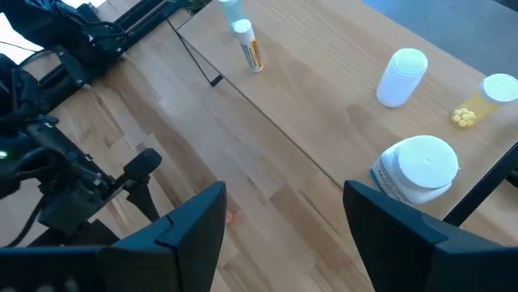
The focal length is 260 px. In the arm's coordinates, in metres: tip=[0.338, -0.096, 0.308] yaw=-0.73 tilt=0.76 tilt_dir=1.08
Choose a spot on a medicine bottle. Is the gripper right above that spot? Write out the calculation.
Medicine bottle: at (495, 94)
Spot straight below the gripper: (316, 233)
Offset right in the image ~ 0.158 m
Offset up in the image ~ 0.096 m
Image right, in the arm's axes = (cos(yaw), sin(yaw)) = (cos(-0.73), sin(-0.73)) = (0.745, -0.667)
Image up, in the arm's axes = (-sin(yaw), cos(yaw)) = (0.667, 0.745)
Move = offset right * image right + offset up * image up = 0.158 * (0.745, -0.667) + 0.096 * (0.667, 0.745) = (0.182, -0.034) m
Goal = tip + move = (0.338, -0.096) + (0.182, -0.034) = (0.520, -0.130) m
Length of the move = sqrt(0.182**2 + (-0.034)**2) = 0.185 m
Lined up (within 0.02 m)? 0.185 >= 0.02, so no
